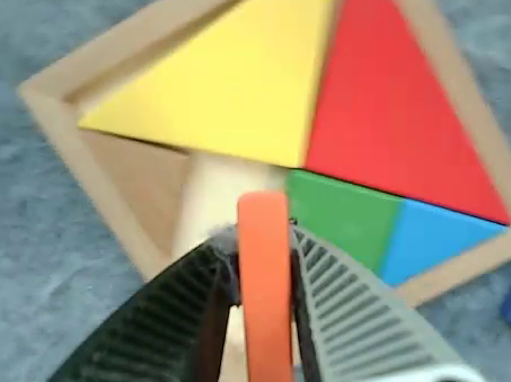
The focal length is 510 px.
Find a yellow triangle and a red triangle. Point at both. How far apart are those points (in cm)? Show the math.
Yellow triangle: at (232, 92), depth: about 15.1 cm
Red triangle: at (388, 132), depth: about 15.3 cm
Difference across the image: about 4.8 cm
Depth difference = 15.3 - 15.1 = 0.2 cm
Straight-line distance = sqrt(difference across the image^2 + depth difference^2) = sqrt(4.8^2 + 0.2^2) = 4.8 cm
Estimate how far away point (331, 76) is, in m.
0.150
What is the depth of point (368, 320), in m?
0.093
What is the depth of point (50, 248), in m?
0.171
